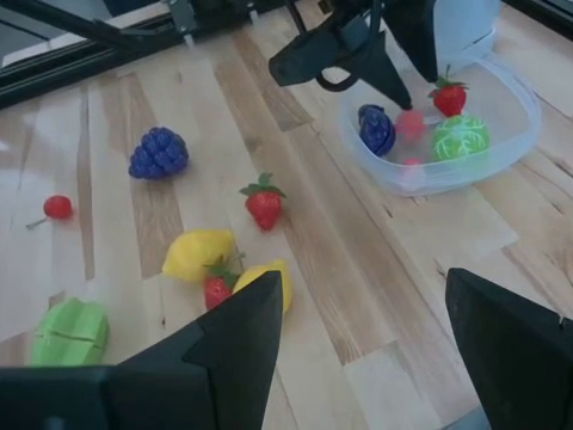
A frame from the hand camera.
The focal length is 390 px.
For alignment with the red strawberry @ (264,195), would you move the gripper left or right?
From what I can see, left.

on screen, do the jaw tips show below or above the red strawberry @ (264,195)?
The jaw tips appear below the red strawberry @ (264,195) in the image.

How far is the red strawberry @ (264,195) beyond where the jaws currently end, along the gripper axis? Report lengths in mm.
Close to 239 mm.

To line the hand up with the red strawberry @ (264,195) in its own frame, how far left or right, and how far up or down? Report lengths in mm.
It's 69 mm left and 49 mm down.

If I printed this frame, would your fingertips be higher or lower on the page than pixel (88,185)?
The fingertips are lower in the frame.

